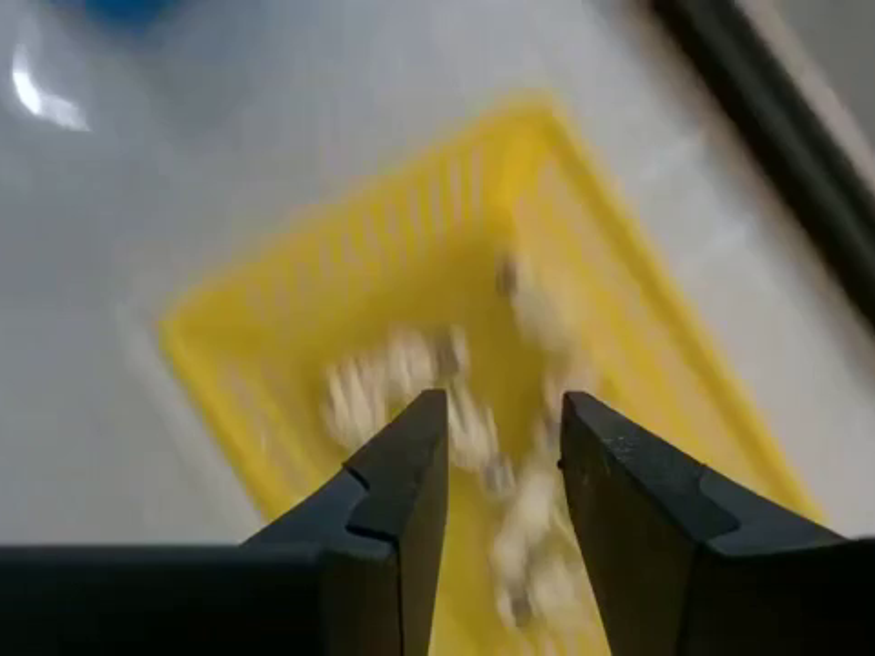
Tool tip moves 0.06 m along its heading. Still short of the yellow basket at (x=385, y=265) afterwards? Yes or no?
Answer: Yes.
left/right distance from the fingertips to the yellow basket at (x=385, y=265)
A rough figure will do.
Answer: 3 cm to the left.
